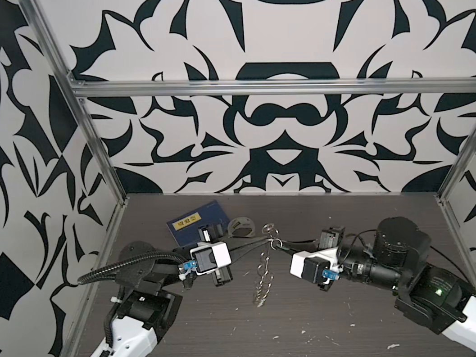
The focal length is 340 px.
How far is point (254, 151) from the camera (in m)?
1.138
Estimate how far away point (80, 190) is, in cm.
103.4
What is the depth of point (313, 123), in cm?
105.5
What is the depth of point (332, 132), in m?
1.085
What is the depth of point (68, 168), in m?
0.966
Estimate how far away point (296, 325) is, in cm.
92.1
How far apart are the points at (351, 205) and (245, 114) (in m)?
0.491
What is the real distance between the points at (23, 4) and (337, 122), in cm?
84.0
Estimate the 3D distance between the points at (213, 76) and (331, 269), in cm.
70.4
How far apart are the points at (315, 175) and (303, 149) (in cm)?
11.8
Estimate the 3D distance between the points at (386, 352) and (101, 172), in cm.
104.0
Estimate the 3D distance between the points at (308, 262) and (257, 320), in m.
0.513
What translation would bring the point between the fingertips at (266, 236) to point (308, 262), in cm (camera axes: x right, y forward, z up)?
5.8, -9.9, -3.3
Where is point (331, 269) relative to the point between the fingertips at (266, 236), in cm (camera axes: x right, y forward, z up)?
9.2, -8.8, -4.4
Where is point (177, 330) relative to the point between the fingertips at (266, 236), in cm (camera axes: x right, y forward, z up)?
-15.0, 1.2, -15.9
